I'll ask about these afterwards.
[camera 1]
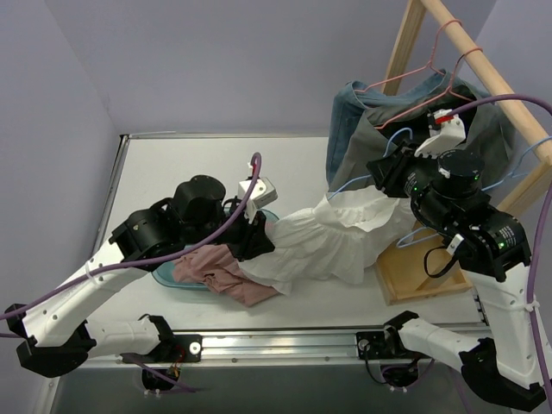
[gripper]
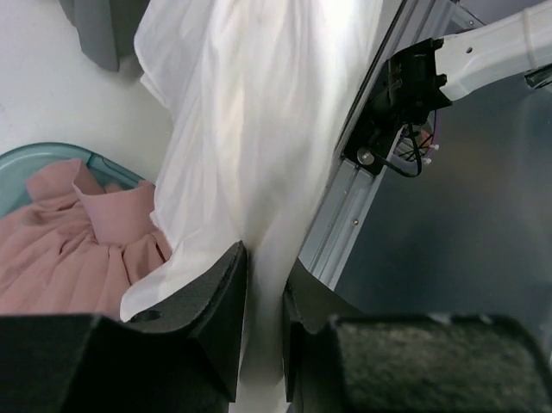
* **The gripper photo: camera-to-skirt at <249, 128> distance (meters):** 0.145
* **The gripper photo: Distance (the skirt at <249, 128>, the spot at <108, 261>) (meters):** 0.177
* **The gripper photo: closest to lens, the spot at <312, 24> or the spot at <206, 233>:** spot at <312, 24>
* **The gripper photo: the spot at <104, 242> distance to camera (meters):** 0.269
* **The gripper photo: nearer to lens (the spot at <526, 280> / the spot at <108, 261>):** spot at <108, 261>
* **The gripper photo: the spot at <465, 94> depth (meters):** 0.400
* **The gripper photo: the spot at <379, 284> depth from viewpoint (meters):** 0.516
